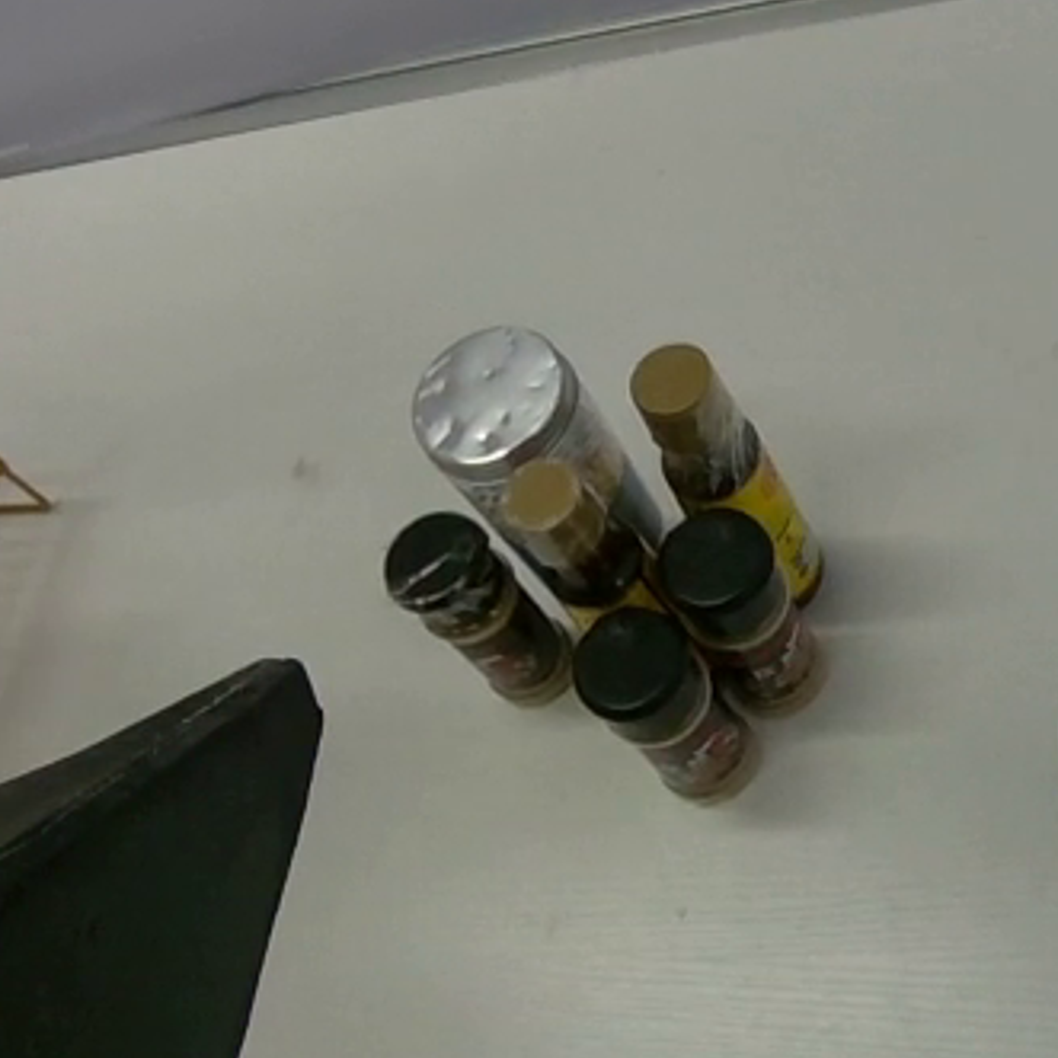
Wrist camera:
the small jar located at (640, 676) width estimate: 3.3cm
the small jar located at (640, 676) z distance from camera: 41.5cm
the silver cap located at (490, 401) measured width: 5.6cm
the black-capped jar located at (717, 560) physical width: 3.5cm
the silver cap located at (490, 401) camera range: 42.9cm
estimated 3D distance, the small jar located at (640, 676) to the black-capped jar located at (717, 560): 4.7cm
